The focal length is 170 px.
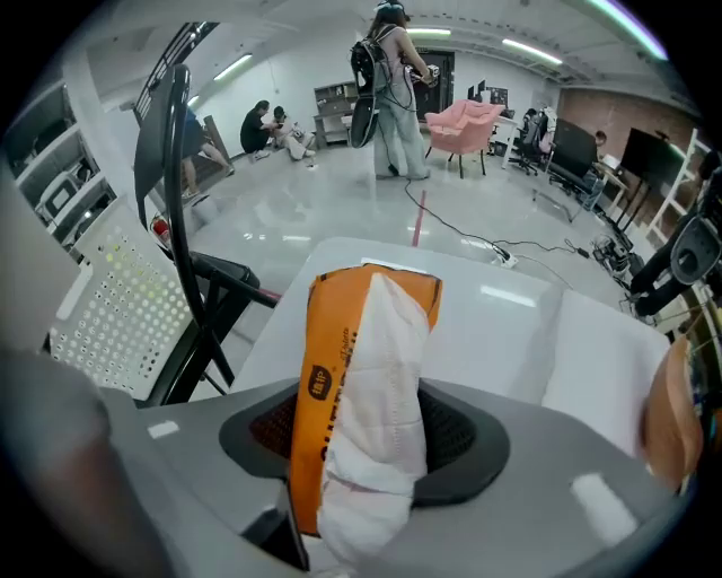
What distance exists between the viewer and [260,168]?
195.0cm

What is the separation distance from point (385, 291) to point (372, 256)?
13.4 cm

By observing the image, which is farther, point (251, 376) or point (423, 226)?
point (423, 226)

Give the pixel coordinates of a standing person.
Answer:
[389, 92]

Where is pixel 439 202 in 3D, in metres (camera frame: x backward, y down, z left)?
(-1.112, -0.687, -0.581)

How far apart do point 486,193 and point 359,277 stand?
182.3 centimetres

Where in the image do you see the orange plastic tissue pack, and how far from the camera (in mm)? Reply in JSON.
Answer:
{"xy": [340, 374], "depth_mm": 78}

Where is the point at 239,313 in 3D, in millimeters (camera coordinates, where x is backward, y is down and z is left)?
(-278, 34, 226)

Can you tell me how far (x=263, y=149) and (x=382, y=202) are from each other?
8.022 ft

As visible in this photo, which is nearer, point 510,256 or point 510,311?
point 510,311

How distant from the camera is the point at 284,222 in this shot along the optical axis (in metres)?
1.153

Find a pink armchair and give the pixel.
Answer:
[463, 123]

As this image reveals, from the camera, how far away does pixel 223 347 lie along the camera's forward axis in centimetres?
63.5

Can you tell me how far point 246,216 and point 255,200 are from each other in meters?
0.368

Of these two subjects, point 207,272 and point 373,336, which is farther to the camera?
point 207,272

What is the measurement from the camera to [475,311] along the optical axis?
6.45 inches

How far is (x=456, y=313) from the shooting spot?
0.541ft

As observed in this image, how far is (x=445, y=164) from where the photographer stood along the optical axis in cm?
168.8

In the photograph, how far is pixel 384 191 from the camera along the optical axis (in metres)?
1.272

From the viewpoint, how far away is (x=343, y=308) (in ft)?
0.306
